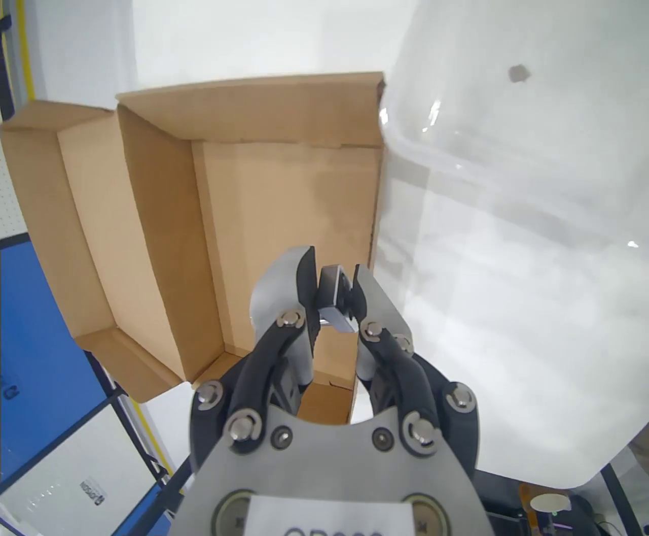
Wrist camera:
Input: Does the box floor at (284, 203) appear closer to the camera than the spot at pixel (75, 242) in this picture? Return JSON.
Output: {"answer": true}
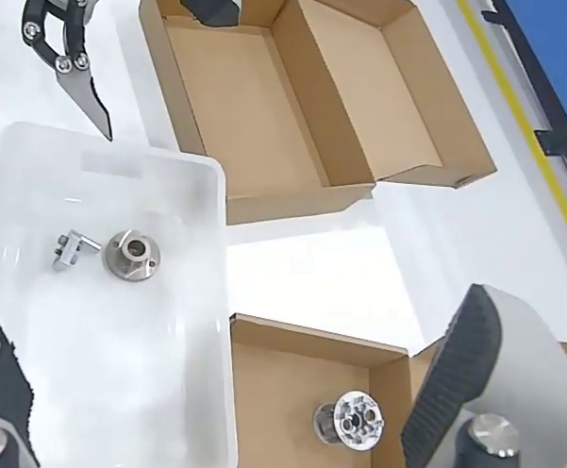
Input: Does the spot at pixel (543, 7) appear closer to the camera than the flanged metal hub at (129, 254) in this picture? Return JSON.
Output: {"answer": false}
